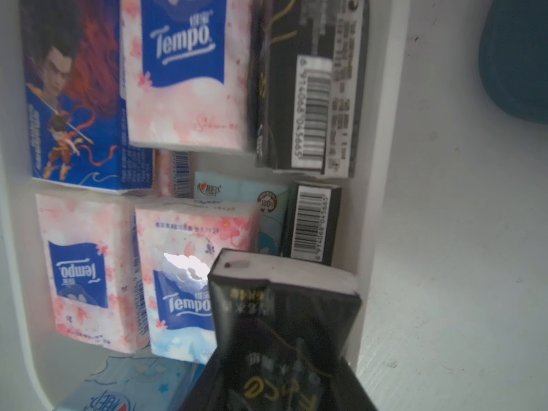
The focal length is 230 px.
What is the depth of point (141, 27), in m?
0.090
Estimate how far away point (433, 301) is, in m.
0.146
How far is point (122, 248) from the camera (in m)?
0.113
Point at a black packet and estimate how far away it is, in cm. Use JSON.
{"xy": [313, 52], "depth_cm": 7.8}
